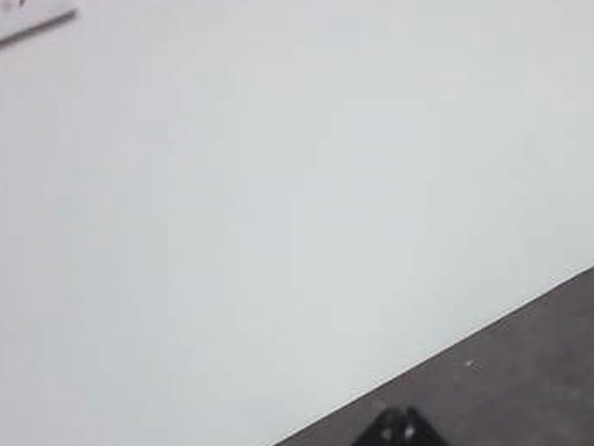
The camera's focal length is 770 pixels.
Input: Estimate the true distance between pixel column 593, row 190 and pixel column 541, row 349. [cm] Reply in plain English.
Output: About 21.5 cm, straight-line.
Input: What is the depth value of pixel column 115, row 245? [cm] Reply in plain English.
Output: Around 76.2 cm.
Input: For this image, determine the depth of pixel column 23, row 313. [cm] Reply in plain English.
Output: Somewhere near 75.6 cm.
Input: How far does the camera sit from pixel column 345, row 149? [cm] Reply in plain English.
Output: Estimated at 79.6 cm.
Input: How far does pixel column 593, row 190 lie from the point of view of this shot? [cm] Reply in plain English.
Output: The depth is 87.1 cm.
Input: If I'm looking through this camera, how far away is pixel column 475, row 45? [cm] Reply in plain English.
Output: About 80.5 cm.
